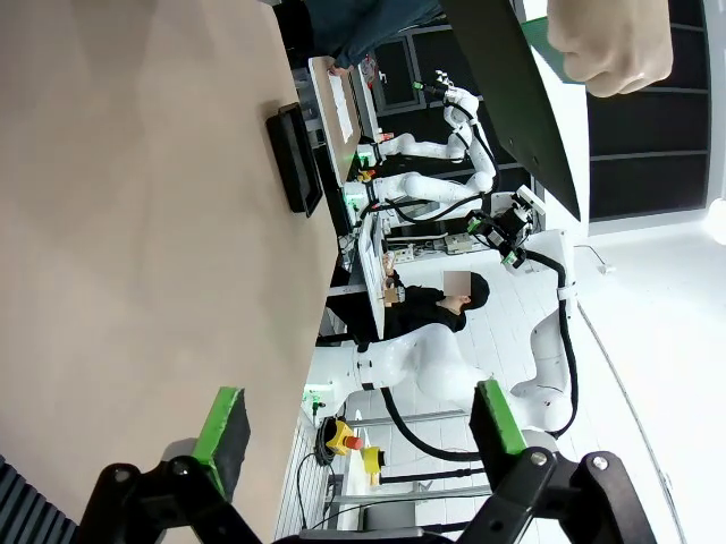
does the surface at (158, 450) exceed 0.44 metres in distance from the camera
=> No
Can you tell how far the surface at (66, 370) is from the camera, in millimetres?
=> Approximately 198 millimetres
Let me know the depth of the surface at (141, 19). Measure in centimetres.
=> Approximately 29.3 centimetres
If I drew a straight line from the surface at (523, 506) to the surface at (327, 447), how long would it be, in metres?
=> Approximately 1.084 metres
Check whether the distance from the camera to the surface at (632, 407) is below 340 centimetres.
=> Yes
